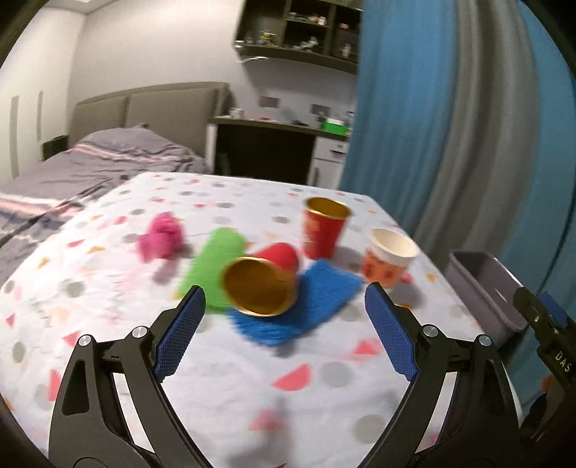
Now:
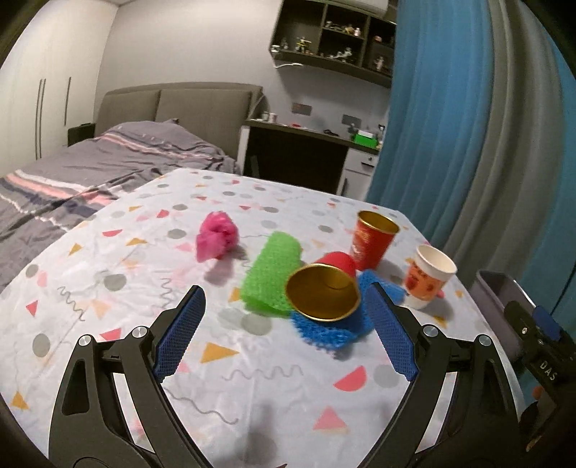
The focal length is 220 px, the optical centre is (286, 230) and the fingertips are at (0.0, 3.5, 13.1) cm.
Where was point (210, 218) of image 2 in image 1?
[155, 220]
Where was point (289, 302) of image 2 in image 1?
[227, 299]
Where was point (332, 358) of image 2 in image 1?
[272, 355]
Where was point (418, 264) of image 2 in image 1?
[372, 250]
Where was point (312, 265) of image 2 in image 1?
[241, 259]
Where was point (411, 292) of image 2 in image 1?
[370, 280]
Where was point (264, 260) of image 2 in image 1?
[204, 257]
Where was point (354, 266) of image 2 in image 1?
[298, 257]
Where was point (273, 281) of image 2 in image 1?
[211, 277]
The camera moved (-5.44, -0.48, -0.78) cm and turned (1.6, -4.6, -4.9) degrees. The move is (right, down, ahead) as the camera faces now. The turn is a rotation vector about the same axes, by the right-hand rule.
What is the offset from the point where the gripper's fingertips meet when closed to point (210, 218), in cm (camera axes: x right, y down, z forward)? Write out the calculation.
Match in image 1: (155, 220)
Lens distortion: too large to triangulate
Estimated depth ~ 29.1 cm
Right of the camera ~ -10.6 cm
Down from the camera ~ -1.6 cm
Offset = (right, down, depth) - fingertips = (-10.6, -1.6, 29.1) - (0.0, 3.5, 13.1) = (-10.6, -5.1, 16.0) cm
Between the fingers? no
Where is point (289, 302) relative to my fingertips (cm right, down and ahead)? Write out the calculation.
Match in image 1: (227, 299)
Lens distortion: too large to triangulate
Estimated depth ~ 22.8 cm
Right of the camera ~ 0.3 cm
Down from the camera ~ 7.9 cm
Offset = (right, down, depth) - fingertips = (0.3, 7.9, 22.8) - (0.0, 3.5, 13.1) = (0.3, 4.4, 9.7) cm
Between the fingers? no
